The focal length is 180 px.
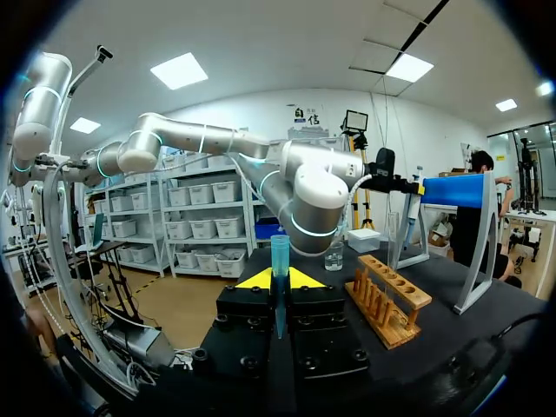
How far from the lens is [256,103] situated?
2.476m

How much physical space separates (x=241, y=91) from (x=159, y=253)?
2753 mm

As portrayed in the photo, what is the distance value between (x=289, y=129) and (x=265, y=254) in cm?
214.1

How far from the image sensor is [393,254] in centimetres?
27.3

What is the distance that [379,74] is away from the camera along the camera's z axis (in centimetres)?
187.4

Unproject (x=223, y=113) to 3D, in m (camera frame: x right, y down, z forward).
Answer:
(-0.893, -1.387, 2.493)

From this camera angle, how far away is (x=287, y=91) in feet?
8.059

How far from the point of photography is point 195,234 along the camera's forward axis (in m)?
2.046

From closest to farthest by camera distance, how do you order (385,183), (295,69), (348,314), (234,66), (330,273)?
(348,314) → (385,183) → (330,273) → (234,66) → (295,69)

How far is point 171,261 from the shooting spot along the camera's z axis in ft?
6.839

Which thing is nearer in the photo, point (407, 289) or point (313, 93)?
point (407, 289)

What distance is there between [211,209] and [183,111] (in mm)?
1780

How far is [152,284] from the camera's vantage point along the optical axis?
1.771m

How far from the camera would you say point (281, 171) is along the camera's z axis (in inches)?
15.89

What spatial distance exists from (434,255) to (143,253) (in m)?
3.219

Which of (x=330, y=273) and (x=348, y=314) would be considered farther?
(x=330, y=273)

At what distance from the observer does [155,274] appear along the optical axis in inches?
82.80

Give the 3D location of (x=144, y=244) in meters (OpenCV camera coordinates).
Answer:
(-2.260, 0.683, 2.351)

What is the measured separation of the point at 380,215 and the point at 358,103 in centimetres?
180.8

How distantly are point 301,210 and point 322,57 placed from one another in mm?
2303

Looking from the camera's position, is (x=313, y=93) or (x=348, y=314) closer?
(x=348, y=314)

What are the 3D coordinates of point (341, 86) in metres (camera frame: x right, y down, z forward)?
(0.951, -1.842, 2.354)

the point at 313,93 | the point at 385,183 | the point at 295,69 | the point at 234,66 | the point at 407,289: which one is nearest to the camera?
the point at 407,289
